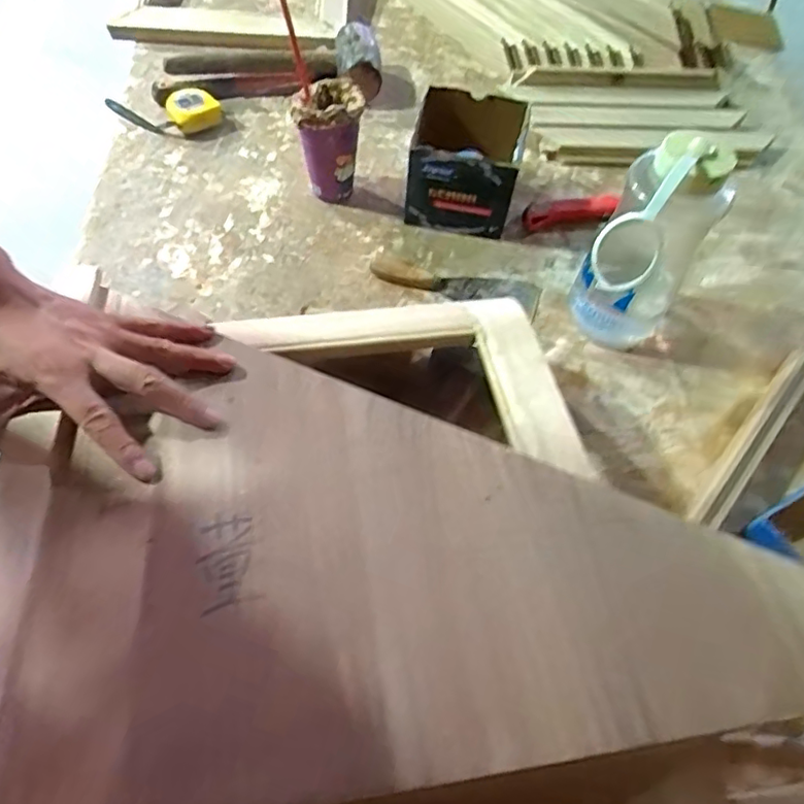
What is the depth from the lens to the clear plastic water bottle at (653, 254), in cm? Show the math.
Edges: (709, 138), (590, 339)
Real span parallel to the image plane ≈ 23.0 cm
Span in the image = sqrt((709 - 590)^2 + (339 - 138)^2) = 234 px
Focal length ≈ 600 px
Distance = focal length * real span / span in the image = 600 * 23.0 / 234 = 59.0 cm
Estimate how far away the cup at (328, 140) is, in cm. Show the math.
Edges: (312, 84), (345, 201)
Real span parallel to the image plane ≈ 15.2 cm
Span in the image = sqrt((345 - 312)^2 + (201 - 84)^2) = 122 px
Distance = focal length * real span / span in the image = 600 * 15.2 / 122 = 74.8 cm
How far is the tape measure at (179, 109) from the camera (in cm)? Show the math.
Edges: (117, 114), (219, 101)
Real span parallel to the image plane ≈ 14.6 cm
Span in the image = sqrt((219 - 117)^2 + (114 - 101)^2) = 103 px
Distance = focal length * real span / span in the image = 600 * 14.6 / 103 = 85.0 cm
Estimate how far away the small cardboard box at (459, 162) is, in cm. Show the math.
Edges: (469, 92), (446, 230)
Real span parallel to the image plane ≈ 17.6 cm
Span in the image = sqrt((469 - 446)^2 + (230 - 92)^2) = 140 px
Distance = focal length * real span / span in the image = 600 * 17.6 / 140 = 75.4 cm
